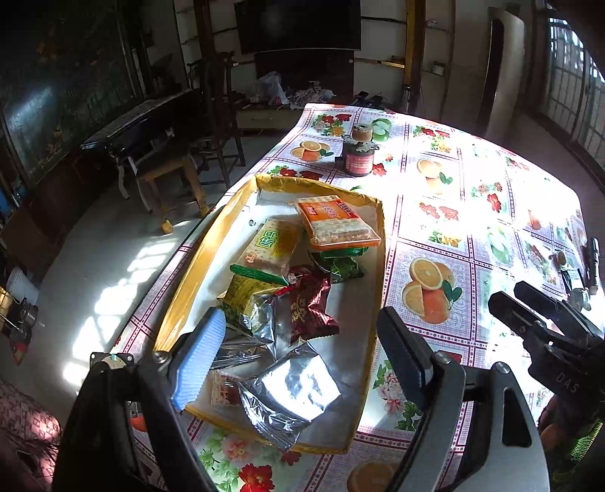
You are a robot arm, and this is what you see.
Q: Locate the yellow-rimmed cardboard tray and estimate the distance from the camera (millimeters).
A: (200, 267), 234 mm
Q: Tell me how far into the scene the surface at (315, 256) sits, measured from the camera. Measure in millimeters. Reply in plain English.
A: The range from the camera to the surface at (315, 256) is 246 mm.
